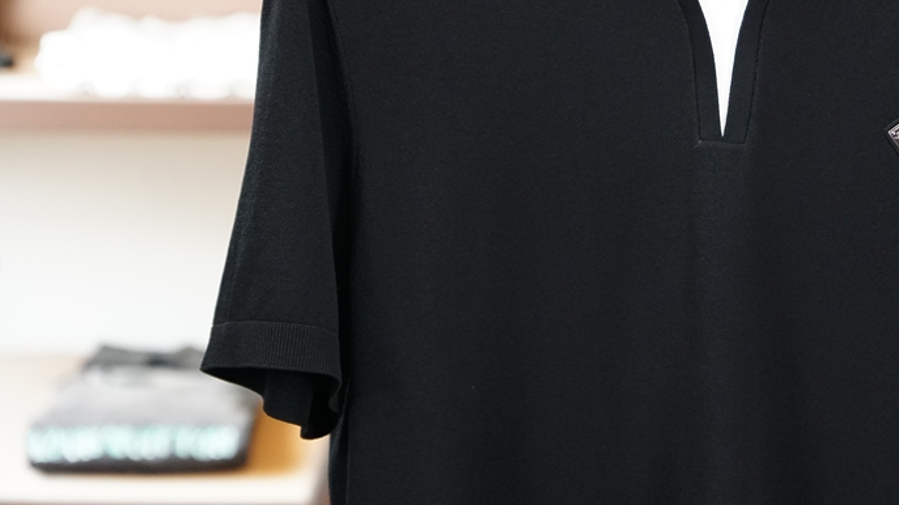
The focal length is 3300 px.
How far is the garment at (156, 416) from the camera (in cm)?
407.1
